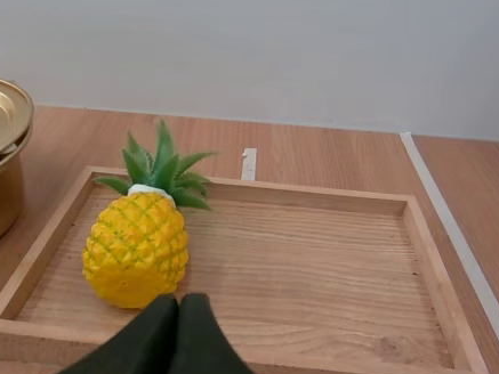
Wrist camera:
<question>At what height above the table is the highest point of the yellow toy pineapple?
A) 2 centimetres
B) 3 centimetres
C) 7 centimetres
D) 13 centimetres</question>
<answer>C)</answer>
